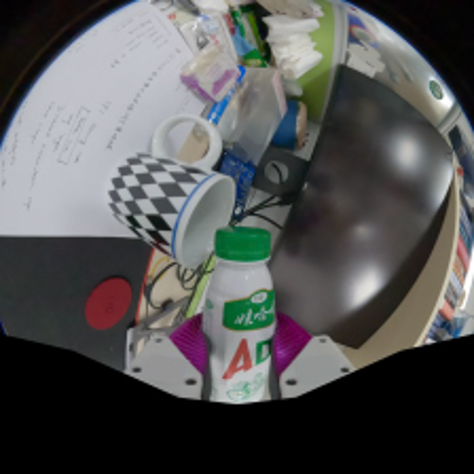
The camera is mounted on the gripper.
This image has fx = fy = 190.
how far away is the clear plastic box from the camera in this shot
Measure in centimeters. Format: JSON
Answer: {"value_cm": 21.4}
